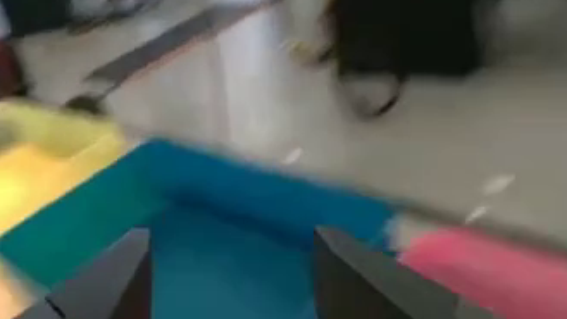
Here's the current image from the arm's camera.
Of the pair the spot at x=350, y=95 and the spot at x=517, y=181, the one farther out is the spot at x=350, y=95.
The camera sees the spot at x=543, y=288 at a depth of 1.1 feet.
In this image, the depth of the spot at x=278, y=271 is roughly 1.4 feet.
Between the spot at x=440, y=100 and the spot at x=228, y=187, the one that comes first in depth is the spot at x=228, y=187.
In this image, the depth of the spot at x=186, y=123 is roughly 8.8 feet.
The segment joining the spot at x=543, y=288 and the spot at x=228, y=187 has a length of 0.8 feet.
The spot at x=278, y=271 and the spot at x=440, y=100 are 6.9 feet apart.
